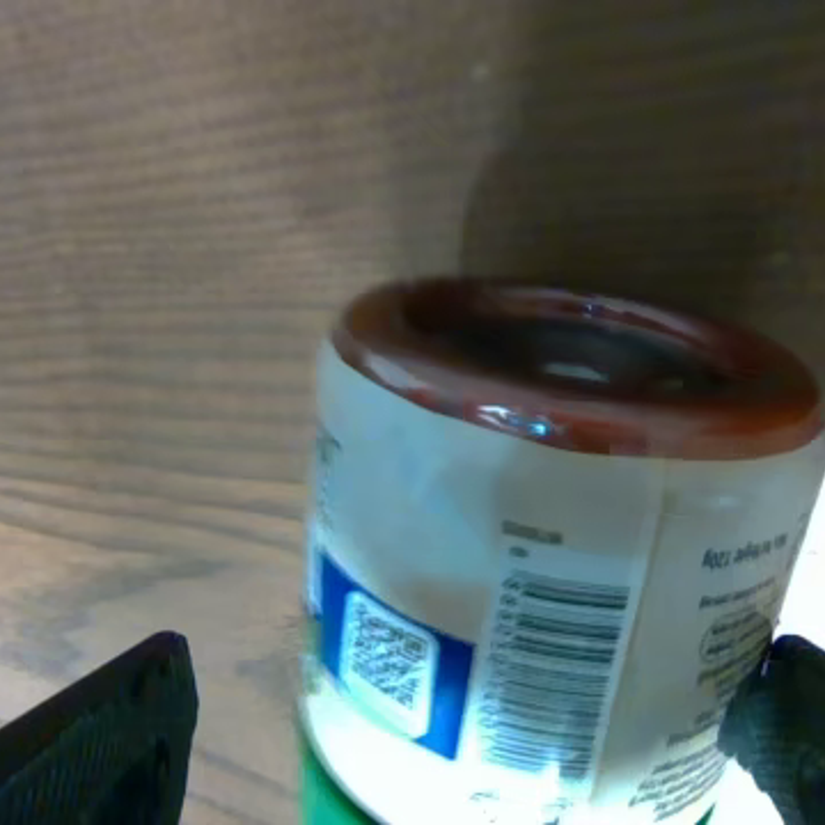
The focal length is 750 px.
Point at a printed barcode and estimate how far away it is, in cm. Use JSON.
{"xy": [562, 617], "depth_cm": 7.3}
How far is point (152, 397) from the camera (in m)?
0.177
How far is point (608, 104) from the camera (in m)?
0.119
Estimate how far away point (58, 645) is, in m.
0.223
